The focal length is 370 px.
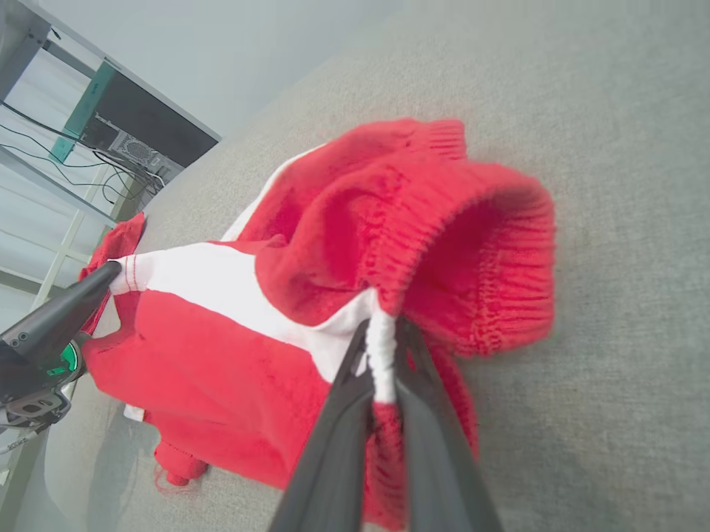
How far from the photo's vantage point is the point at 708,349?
0.09 m

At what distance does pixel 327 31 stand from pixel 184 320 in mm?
594

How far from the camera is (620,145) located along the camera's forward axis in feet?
0.41

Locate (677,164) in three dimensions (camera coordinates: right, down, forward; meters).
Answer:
(0.106, -0.034, 0.110)

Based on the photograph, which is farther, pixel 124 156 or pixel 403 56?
pixel 124 156

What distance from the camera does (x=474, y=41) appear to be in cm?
21.0

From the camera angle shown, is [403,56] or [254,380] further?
[403,56]

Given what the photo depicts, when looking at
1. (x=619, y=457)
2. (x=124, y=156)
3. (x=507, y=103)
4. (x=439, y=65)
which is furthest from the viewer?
(x=124, y=156)

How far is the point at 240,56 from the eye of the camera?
689mm

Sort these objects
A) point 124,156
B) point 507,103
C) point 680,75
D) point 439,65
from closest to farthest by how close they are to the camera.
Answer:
1. point 680,75
2. point 507,103
3. point 439,65
4. point 124,156

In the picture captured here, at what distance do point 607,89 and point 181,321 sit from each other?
22.1cm

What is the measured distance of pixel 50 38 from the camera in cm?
115.9

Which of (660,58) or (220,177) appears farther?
(220,177)

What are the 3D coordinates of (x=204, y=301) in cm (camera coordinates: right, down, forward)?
(-7.5, 1.8, 18.8)

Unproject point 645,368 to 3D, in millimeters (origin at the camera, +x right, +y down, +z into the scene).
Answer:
(82, 29, 96)

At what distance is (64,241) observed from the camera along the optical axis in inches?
67.45

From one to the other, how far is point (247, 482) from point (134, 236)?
1.423 feet

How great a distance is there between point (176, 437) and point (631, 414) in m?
0.21

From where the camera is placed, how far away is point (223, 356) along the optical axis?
0.16 metres

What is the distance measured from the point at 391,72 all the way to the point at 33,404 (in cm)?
33.8

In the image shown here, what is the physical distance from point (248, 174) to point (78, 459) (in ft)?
1.07

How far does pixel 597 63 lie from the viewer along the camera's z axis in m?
0.15

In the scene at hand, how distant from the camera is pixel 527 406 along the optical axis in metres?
0.11
